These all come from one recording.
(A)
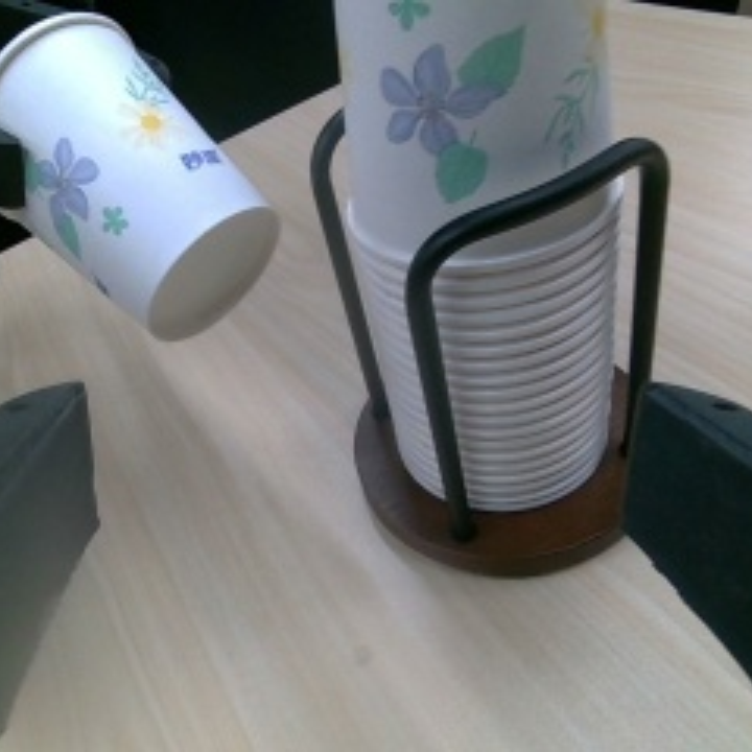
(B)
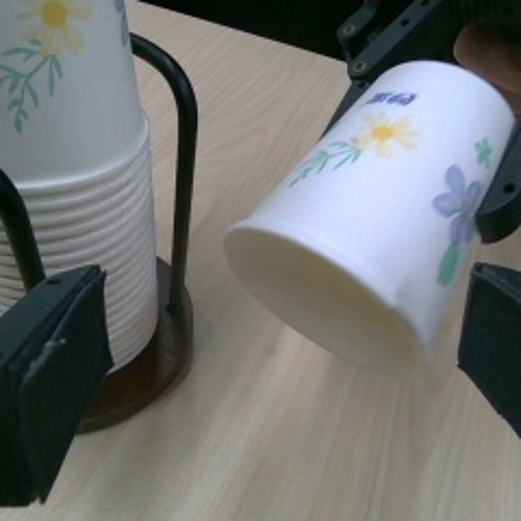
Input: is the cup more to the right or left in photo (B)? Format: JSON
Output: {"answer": "right"}
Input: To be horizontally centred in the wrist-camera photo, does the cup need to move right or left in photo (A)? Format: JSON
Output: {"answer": "right"}
